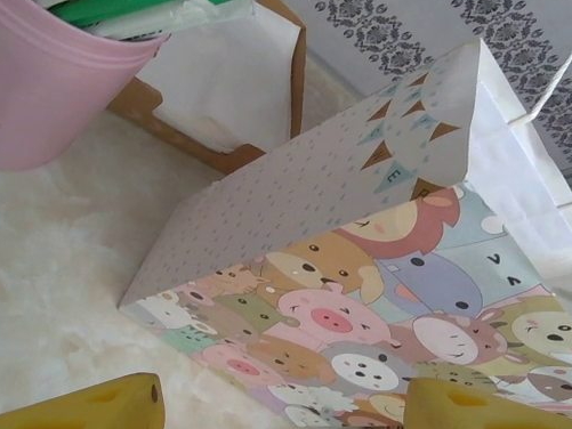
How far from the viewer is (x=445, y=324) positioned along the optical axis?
220mm

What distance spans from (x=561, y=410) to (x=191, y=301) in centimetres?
22.9

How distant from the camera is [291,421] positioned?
405mm

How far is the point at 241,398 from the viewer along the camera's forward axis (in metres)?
0.379

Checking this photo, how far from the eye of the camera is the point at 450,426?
0.228ft

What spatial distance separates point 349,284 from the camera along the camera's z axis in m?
0.219

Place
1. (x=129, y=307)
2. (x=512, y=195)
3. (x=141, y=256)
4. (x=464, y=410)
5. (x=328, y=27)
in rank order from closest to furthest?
(x=464, y=410) → (x=512, y=195) → (x=129, y=307) → (x=141, y=256) → (x=328, y=27)

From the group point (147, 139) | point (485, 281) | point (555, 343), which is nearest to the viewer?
point (485, 281)

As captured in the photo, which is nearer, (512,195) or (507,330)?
(507,330)

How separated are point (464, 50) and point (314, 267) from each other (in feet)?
0.425

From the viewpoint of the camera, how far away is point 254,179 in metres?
0.301

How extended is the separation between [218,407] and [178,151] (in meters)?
0.228

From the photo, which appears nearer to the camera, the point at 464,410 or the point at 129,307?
the point at 464,410

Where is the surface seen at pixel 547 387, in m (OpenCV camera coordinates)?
(0.142, 0.094, 0.239)

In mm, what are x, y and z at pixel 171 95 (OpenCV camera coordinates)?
(-94, -98, 374)

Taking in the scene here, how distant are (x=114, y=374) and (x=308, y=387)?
14.1cm

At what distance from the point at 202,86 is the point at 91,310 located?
211 mm

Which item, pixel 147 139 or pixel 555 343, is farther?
pixel 147 139

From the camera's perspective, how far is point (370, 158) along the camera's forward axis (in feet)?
0.675

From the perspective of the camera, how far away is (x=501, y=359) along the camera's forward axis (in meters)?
0.232

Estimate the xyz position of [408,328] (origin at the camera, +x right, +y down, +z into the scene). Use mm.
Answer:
(64, 59, 232)

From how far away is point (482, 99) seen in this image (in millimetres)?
249

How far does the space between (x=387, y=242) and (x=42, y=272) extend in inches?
9.38
